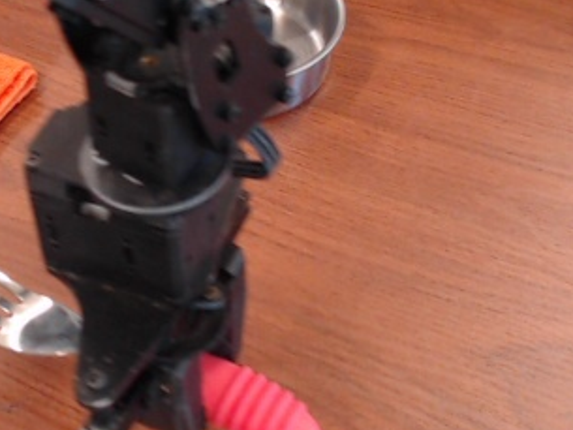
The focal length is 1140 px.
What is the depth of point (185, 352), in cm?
33.1
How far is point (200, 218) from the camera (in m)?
0.316
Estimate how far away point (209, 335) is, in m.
0.379
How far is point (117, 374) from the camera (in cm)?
30.9
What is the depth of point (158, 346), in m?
0.329
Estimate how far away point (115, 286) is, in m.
0.330
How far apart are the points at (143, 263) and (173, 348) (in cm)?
3.1
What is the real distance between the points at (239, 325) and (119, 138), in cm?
11.1
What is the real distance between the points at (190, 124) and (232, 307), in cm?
9.9
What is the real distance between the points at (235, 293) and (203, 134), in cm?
8.7
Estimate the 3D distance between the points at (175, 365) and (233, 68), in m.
0.097
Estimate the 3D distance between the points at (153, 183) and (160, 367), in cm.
6.3
